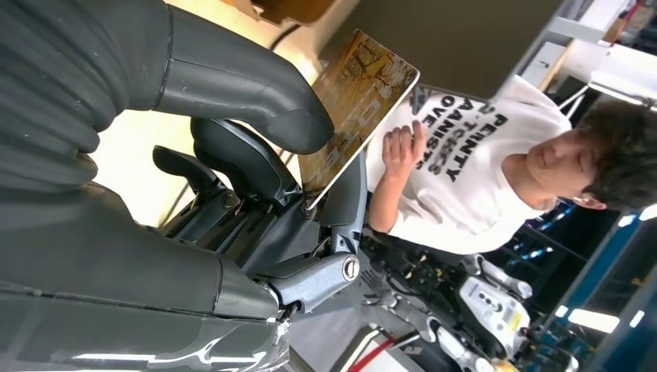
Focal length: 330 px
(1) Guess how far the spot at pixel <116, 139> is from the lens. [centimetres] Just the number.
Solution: 30.4
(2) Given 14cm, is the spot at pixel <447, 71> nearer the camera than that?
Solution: no
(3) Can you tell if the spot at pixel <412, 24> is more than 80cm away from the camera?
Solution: no
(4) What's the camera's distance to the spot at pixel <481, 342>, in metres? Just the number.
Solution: 1.734
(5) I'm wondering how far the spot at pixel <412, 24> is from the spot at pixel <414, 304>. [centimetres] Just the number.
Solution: 178.8
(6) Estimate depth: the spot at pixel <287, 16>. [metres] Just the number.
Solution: 0.225
